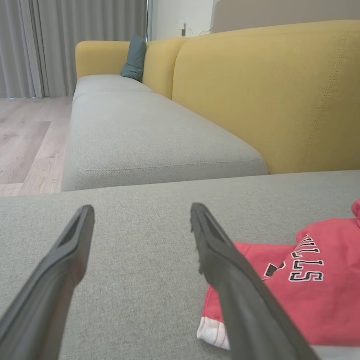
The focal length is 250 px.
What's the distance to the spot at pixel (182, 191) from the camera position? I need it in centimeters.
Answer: The depth is 41.7 cm.
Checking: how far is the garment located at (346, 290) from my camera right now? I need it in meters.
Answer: 0.209 m from the camera.
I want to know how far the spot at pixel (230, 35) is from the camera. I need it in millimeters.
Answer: The camera is 1036 mm from the spot at pixel (230, 35).
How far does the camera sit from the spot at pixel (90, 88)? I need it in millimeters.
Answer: Estimated at 1617 mm.
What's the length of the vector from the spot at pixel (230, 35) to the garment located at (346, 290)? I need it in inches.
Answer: That's roughly 41.9 in.
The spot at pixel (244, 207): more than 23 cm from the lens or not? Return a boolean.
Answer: true
